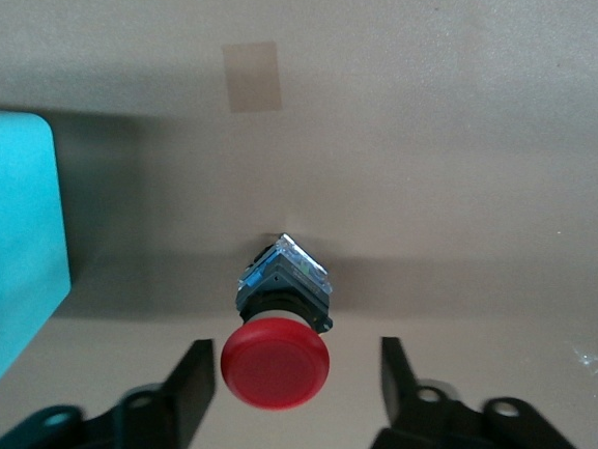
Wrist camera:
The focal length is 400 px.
Measure the width of the red button @ column 275, row 360 from the image. I need it in centimetres.
3.7
For this image, determine the depth of the red button @ column 275, row 360. I need it in centimetres.
13.7
